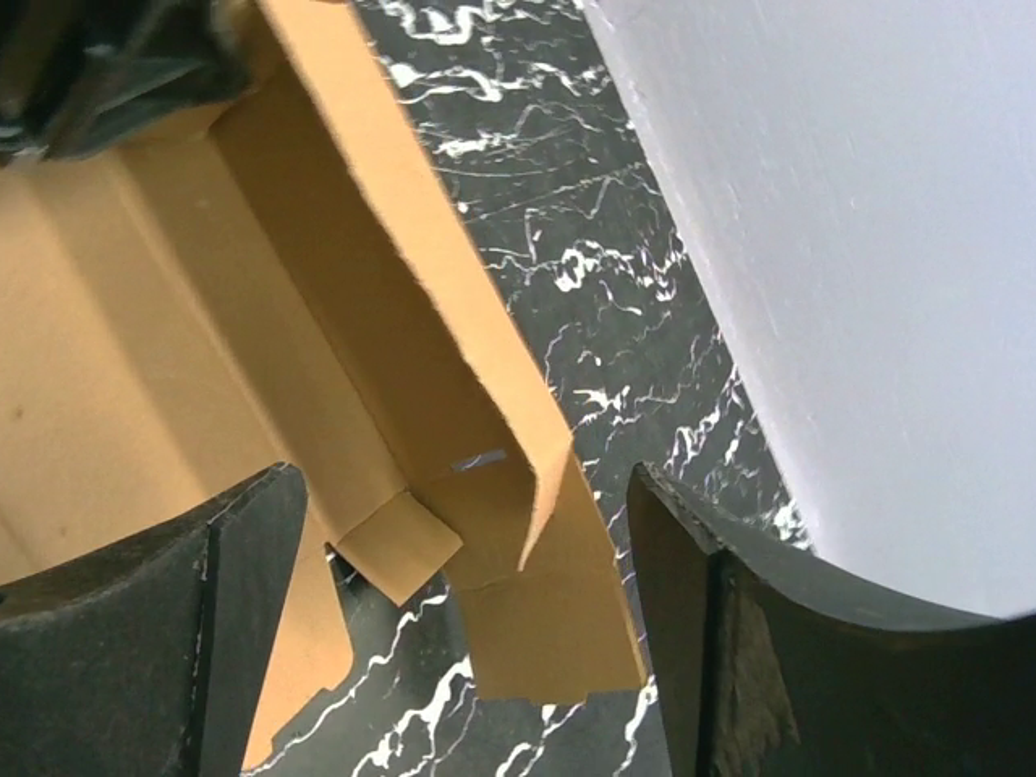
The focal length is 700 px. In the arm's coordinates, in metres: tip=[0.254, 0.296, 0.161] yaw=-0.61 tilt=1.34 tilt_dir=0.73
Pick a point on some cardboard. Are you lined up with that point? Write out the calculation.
Cardboard: pixel (161, 316)
Going straight down, the gripper lands at: (181, 555)
Error right in the image ≈ -0.022 m
Error up in the image ≈ 0.086 m
Image right, in the arm's axes = (cos(yaw), sin(yaw)) = (cos(-0.61), sin(-0.61)) = (0.820, -0.573)
Image up, in the arm's axes = (-sin(yaw), cos(yaw)) = (0.573, 0.820)
Move = error right × image right + error up × image up = -0.022 × (0.820, -0.573) + 0.086 × (0.573, 0.820) = (0.031, 0.083) m
New position = tip + move = (0.254, 0.296) + (0.031, 0.083) = (0.285, 0.379) m
Distance to move = √(0.031² + 0.083²) = 0.089 m
Lined up (within 0.02 m)? 0.089 ≥ 0.02, so no
